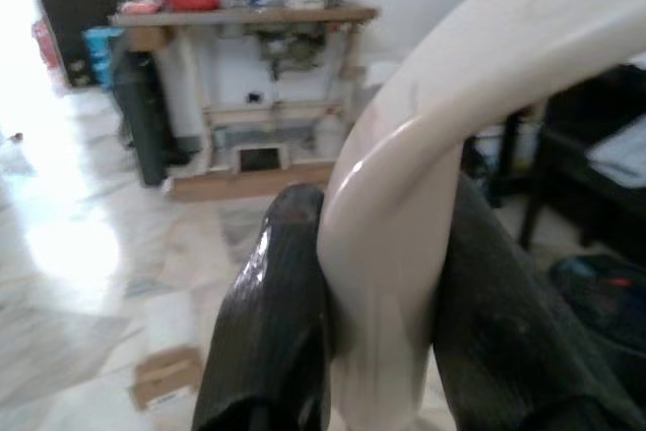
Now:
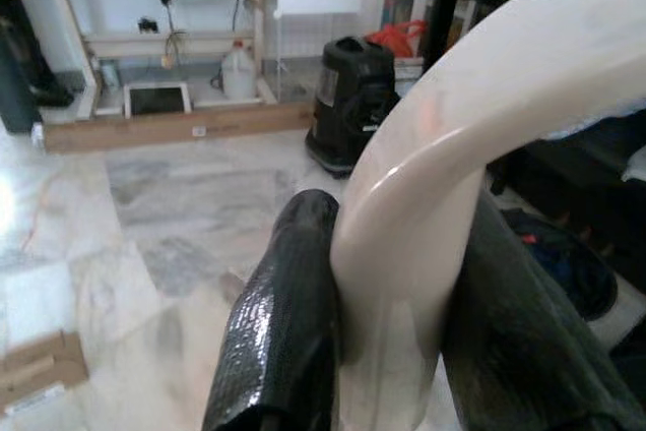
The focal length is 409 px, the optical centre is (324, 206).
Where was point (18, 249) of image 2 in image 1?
[152, 278]
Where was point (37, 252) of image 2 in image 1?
[166, 281]
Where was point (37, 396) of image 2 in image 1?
[170, 394]
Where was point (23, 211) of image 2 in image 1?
[156, 248]
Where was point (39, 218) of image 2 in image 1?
[167, 254]
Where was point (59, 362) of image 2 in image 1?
[191, 366]
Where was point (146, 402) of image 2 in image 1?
hidden
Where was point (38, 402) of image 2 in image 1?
[170, 399]
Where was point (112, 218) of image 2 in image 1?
[224, 256]
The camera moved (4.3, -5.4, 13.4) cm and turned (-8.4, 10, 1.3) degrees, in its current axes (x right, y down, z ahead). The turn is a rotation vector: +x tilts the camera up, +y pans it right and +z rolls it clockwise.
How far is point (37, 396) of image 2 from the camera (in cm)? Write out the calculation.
Same point in image 1: (170, 394)
Lens distortion: small
Without the rotation = (170, 394) rotated by (8.4, -10, -1.3) degrees = (98, 342)
Disparity in x = 98 - 37 = 61 px
Pixels from centre = 98 - 324 = -226 px
Depth = (focal length * move right - pixels from centre * move ahead) / disparity = (409 * 4.3 - (-226) * 13.4) / 61 = (1758.7 - (-3028.4)) / 61 = 4787.1 / 61 = 78.5 cm
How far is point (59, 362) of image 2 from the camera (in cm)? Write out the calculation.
Same point in image 1: (191, 366)
Lens distortion: small
Without the rotation = (191, 366) rotated by (8.4, -10, -1.3) degrees = (118, 313)
Disparity in x = 118 - 59 = 59 px
Pixels from centre = 118 - 324 = -206 px
Depth = (focal length * move right - pixels from centre * move ahead) / disparity = (409 * 4.3 - (-206) * 13.4) / 59 = (1758.7 - (-2760.4)) / 59 = 4519.1 / 59 = 76.6 cm
